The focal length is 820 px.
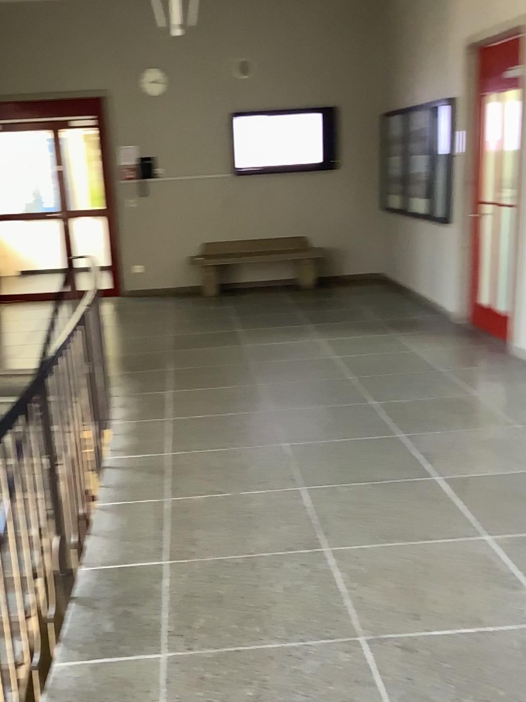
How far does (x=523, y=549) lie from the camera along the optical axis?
3.40 meters

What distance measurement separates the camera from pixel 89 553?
139 inches

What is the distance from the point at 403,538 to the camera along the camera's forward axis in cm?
353

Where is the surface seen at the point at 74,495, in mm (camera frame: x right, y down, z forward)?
(-784, 602, 3368)

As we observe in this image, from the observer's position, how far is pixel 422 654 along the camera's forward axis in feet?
8.87

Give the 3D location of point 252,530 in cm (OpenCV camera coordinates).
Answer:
(-5, 81, 367)

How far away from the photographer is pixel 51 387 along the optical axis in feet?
11.4

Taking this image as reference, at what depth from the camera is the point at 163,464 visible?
4.46 metres

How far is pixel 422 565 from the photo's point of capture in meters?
3.29

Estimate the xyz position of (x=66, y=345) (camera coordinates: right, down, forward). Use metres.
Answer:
(-0.91, -0.03, 3.77)

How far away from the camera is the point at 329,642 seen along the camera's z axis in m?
2.79

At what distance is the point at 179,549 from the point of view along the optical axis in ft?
11.5
